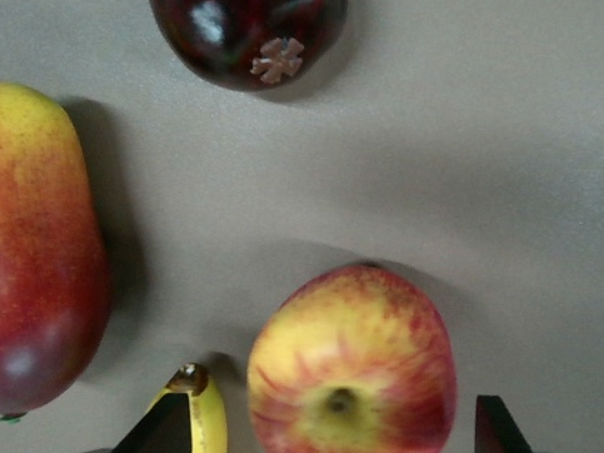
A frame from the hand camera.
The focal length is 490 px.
<question>Hauling the apple located at (x=353, y=397) over to the red-yellow mango located at (x=21, y=264), which side of the apple located at (x=353, y=397) is the leading side, left or right?</question>
<answer>left</answer>
<question>Suppose the red-yellow mango located at (x=21, y=264) and the apple located at (x=353, y=397) switched positions. On which side of the apple located at (x=353, y=397) would the red-yellow mango located at (x=21, y=264) then be, right or left?</question>
<answer>right</answer>
